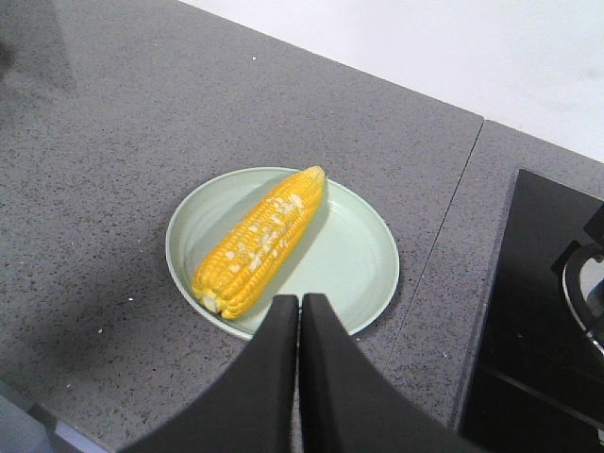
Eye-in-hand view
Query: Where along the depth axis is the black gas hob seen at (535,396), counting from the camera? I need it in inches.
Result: 14.1 in
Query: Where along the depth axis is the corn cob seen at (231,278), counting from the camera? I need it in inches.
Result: 13.2 in
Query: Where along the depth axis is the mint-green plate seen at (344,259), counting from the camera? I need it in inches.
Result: 16.7 in
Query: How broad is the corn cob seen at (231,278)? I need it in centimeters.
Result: 4.6 cm
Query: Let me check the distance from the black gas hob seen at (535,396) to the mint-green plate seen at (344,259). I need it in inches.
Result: 7.2 in
